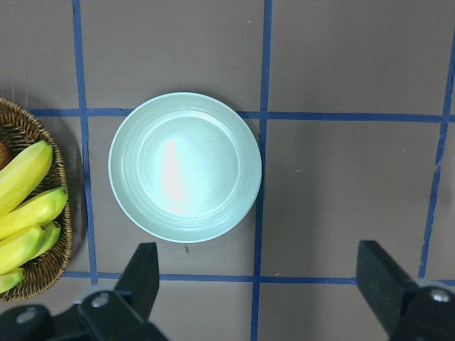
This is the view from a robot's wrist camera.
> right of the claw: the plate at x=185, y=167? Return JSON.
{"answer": false}
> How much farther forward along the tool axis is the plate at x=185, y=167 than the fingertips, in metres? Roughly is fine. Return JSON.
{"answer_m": 0.29}
